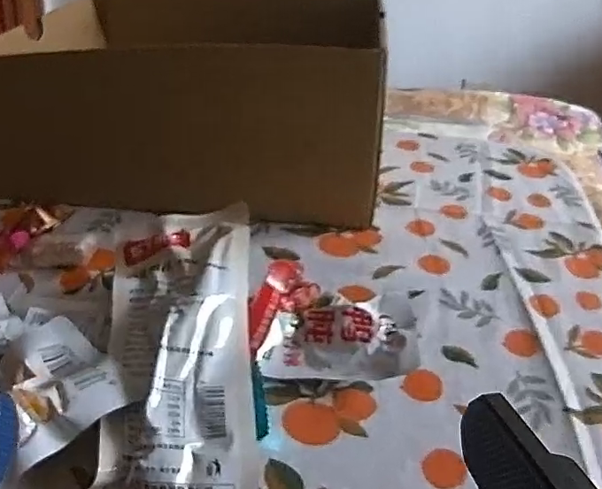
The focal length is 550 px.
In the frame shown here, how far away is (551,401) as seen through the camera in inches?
9.44

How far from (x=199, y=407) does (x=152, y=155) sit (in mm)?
194

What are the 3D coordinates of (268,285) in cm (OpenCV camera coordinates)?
(-1.7, 2.1, 28.2)

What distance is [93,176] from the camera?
0.361 metres

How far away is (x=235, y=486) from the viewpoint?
18.5cm

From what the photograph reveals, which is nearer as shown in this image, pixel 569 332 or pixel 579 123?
pixel 569 332

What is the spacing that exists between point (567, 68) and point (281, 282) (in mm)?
2094

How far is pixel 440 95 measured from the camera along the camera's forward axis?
1304 millimetres

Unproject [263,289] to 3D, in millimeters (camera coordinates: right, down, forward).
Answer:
(-19, 23, 279)

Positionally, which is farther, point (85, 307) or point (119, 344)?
point (85, 307)

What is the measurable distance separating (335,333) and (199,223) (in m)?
0.092

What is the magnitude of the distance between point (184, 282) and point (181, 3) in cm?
36.8

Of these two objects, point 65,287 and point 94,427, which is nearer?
point 94,427

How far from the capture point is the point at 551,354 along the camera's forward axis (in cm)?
26.7

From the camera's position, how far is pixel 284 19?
0.498 metres

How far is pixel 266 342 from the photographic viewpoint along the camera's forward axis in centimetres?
26.3

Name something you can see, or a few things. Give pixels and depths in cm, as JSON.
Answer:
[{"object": "long silver packet", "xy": [175, 359], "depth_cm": 21.7}, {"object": "open cardboard box", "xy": [175, 111], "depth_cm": 32.4}]

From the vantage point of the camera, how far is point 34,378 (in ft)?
0.678
